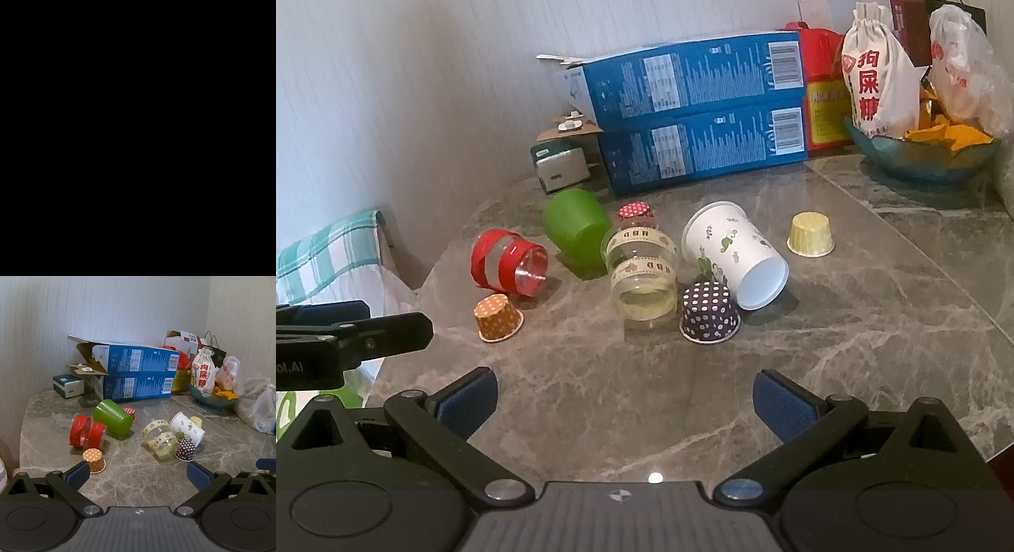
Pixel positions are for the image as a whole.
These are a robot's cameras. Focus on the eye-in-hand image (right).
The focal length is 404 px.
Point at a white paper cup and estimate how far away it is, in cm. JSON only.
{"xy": [731, 253], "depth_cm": 30.1}
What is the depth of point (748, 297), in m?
0.30
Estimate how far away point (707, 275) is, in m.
0.33
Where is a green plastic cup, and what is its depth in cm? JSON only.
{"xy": [576, 230], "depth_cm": 40.3}
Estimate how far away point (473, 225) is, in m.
0.65
